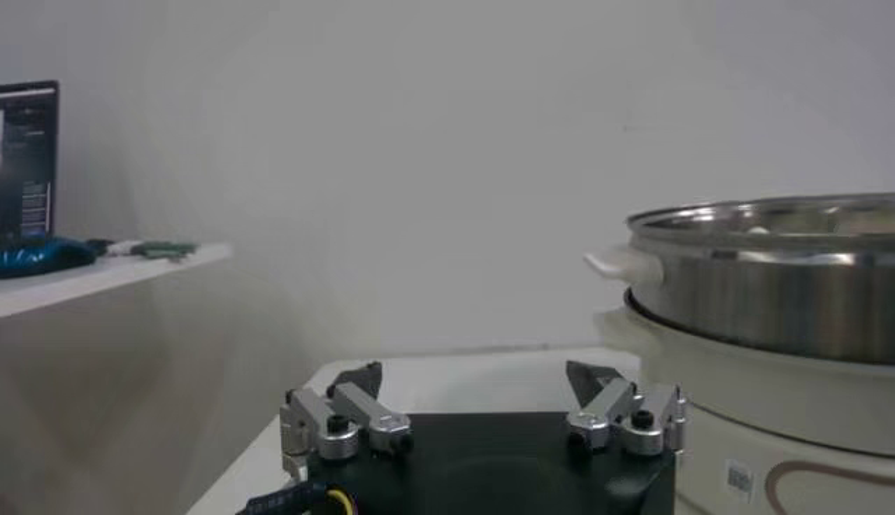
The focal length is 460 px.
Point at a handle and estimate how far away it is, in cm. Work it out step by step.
Pixel: (623, 263)
Endpoints: (588, 264), (660, 264)
Size in the image = 660 − 588 = 72 px
Physical size ≈ 5.5 cm
Distance from the camera = focal length × physical size ÷ size in the image = 460 × 5.5 ÷ 72 = 35.1 cm
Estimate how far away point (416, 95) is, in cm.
67.7
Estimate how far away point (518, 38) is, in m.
0.65
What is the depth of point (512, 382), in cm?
61.3
